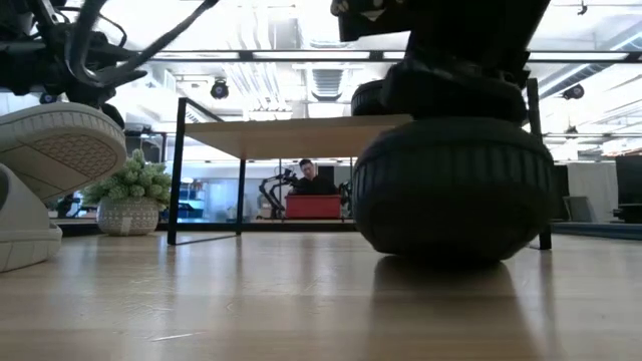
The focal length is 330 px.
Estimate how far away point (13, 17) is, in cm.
38.2
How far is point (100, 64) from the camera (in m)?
0.432
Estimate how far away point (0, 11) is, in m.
0.374
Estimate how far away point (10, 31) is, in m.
0.388
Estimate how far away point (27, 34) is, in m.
0.403
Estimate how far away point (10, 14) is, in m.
0.380
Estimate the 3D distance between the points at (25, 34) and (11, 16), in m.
0.025
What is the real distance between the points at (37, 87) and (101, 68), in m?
0.081
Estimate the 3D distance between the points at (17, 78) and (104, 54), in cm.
10.8
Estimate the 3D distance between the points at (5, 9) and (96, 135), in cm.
16.5
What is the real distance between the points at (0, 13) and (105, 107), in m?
0.138
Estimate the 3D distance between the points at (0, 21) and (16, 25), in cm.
1.4
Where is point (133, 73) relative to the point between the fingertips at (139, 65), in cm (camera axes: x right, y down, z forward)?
-0.7, 0.9, 0.0
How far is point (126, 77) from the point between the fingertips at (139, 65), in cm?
2.0
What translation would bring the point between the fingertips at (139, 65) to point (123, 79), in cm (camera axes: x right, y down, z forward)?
-1.8, 1.6, 0.0
